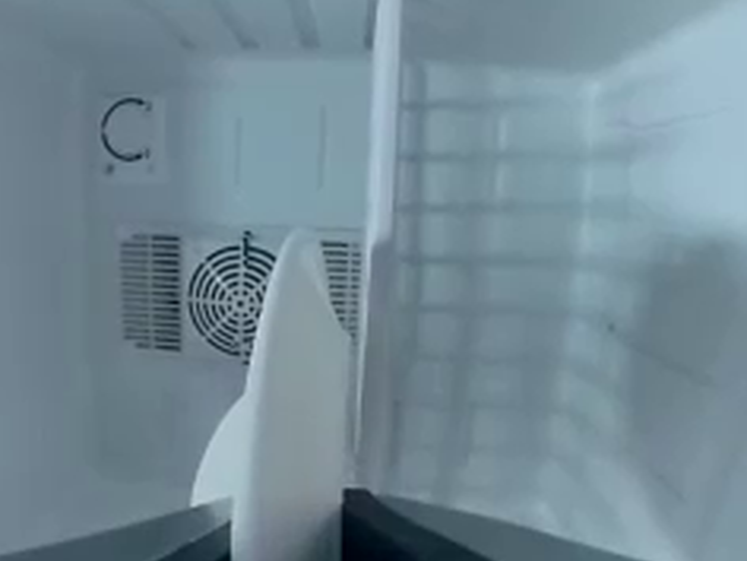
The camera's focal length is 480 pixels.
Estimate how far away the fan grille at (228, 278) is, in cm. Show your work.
Real span ≈ 8.6 cm
Edge pixels: (211, 348), (240, 234)
Span in pixels = sqrt((240 - 211)^2 + (348 - 234)^2) = 118 px
Depth = focal length * real span / span in pixels = 480 * 8.6 / 118 = 35.0 cm
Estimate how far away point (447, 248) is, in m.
0.32
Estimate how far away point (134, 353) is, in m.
0.35
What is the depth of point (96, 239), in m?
0.34
